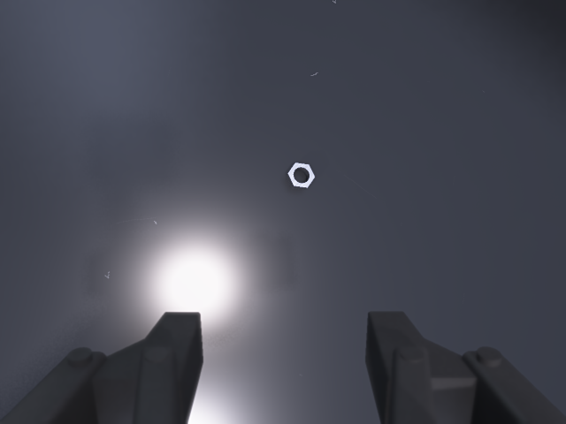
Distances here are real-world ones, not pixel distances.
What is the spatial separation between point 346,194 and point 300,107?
5.6 cm

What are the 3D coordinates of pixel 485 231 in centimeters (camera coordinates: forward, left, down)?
(30.2, -11.8, 1.2)

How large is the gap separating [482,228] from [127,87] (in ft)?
0.700

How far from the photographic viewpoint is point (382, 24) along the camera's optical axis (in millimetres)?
315

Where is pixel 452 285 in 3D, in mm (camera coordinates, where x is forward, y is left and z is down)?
(290, -95, 41)

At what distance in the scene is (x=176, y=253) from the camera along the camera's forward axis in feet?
0.851

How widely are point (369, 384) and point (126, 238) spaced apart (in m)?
0.144

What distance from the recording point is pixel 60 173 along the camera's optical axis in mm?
255

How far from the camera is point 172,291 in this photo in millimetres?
255

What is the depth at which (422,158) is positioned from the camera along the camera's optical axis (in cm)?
30.2

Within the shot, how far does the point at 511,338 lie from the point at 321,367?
113 millimetres

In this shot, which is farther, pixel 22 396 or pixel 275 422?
pixel 275 422

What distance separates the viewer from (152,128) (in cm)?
27.0

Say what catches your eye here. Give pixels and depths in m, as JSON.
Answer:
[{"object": "nut", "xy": [303, 170], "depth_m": 0.280}]

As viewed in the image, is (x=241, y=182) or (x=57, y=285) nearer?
(x=57, y=285)

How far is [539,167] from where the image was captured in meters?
0.319

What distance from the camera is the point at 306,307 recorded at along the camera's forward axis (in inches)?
10.58
